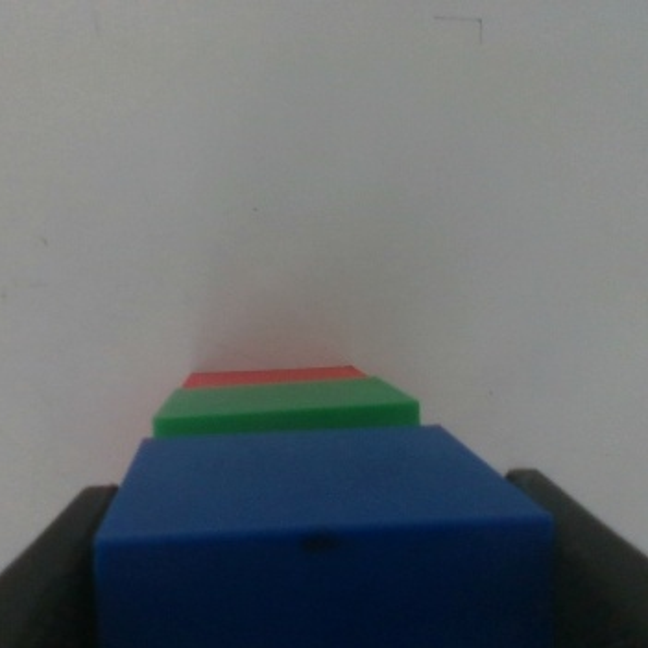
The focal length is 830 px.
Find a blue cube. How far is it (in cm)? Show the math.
Pixel: (335, 545)
Edges: (95, 545), (551, 545)
Size in the image = 551 − 95 = 456 px
Physical size ≈ 5.3 cm
Depth = focal length × physical size / size in the image = 830 × 5.3 / 456 = 9.6 cm
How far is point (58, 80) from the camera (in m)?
0.25
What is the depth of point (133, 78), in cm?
24.9
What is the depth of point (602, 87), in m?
0.26
